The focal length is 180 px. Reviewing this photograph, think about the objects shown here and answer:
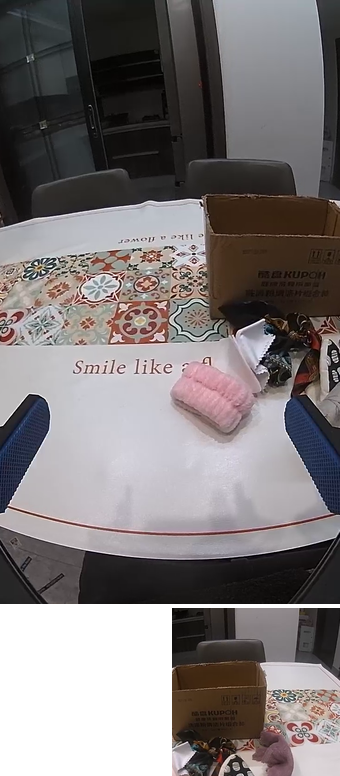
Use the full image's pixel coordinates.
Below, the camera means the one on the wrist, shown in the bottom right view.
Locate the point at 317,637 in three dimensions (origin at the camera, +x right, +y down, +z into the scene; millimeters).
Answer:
(1377, -1284, 3724)

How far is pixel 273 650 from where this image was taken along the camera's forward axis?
1759 millimetres

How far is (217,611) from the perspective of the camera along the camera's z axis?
5.460 feet

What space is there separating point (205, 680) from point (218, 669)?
0.054m

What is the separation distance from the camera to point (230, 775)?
11.88 inches

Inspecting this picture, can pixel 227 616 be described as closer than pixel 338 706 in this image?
No

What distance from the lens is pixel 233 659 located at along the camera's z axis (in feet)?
3.117

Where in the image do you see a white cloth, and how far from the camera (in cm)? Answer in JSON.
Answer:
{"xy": [179, 760], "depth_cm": 31.2}

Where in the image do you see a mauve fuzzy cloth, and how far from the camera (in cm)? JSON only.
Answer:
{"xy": [276, 760], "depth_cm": 34.0}

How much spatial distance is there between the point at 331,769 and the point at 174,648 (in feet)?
12.632

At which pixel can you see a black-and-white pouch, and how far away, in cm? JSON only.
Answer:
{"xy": [240, 773], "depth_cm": 31.8}

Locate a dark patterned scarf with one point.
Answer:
(212,757)

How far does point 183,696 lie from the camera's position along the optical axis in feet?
1.163

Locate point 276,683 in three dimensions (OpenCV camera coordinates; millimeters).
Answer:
(83, -38, 732)

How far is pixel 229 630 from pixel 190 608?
255.9cm

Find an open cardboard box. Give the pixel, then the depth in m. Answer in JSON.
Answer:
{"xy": [216, 706], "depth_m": 0.376}

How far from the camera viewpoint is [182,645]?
3.498m

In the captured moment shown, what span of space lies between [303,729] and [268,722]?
10.4cm

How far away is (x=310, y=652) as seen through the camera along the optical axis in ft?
12.999

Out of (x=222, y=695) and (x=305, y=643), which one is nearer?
(x=222, y=695)

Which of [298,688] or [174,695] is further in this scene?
[298,688]

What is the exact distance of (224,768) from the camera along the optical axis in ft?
1.000
